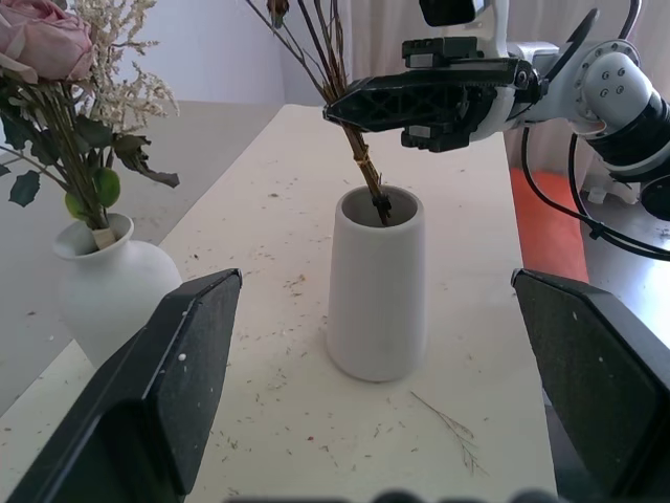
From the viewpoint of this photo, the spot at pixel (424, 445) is 28 centimeters away.
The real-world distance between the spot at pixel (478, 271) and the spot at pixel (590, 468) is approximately 35 centimeters.
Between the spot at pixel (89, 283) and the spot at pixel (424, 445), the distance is 24 centimeters.
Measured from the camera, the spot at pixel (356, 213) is 28 centimeters away.
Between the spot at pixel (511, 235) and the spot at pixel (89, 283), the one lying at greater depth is the spot at pixel (511, 235).
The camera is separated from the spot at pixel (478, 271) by 41 centimeters.
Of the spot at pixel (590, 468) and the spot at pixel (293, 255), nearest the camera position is the spot at pixel (590, 468).
